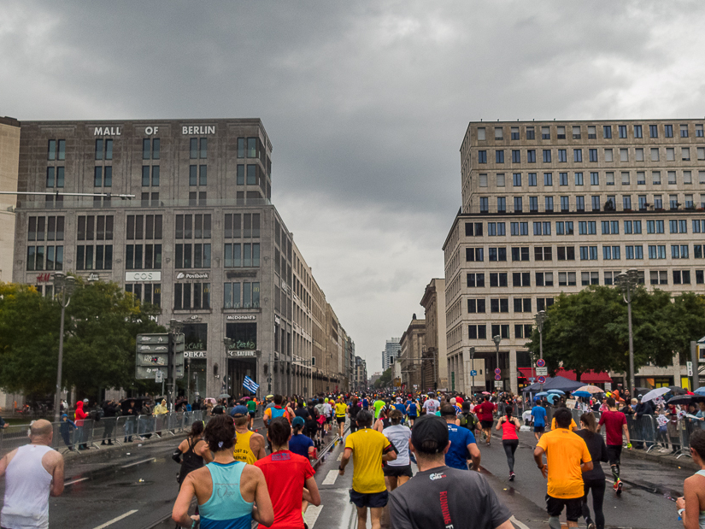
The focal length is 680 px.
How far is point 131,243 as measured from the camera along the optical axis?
229 ft

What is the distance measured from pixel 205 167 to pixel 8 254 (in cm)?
2207

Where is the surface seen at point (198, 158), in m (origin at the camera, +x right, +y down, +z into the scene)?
(-16.22, -11.16, 73.55)

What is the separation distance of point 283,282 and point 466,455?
222ft

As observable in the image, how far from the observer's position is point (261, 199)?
72.8 metres

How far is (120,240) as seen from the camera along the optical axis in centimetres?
6990

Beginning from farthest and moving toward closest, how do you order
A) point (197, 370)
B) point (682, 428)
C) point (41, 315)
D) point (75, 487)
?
point (197, 370) > point (41, 315) > point (682, 428) > point (75, 487)

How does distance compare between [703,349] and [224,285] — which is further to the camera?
[224,285]

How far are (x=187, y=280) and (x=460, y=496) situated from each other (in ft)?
222

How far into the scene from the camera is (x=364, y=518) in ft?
26.2

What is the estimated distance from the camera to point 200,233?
69.8 metres

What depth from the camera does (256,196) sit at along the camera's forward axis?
73664 millimetres

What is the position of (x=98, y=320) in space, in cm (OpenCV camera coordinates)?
(-1489, 335, 4082)

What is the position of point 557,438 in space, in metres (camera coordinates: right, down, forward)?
(2.34, 1.99, 7.61)

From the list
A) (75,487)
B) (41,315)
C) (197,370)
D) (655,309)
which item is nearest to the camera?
(75,487)

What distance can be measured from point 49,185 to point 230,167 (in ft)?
62.5

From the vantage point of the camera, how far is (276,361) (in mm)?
69869

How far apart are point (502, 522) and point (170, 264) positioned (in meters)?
68.6

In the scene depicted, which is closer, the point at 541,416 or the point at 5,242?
the point at 541,416

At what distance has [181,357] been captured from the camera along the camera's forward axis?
118 feet

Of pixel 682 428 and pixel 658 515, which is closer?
pixel 658 515

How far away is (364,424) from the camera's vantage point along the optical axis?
8353 millimetres

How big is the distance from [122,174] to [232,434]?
73.1m
